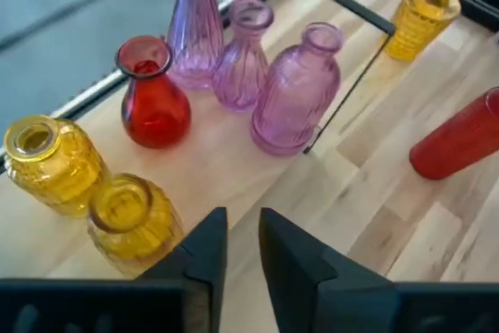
alignment offset from the gripper axis to the red vase at (156, 106) = 6.5 cm to the left and 1.7 cm up
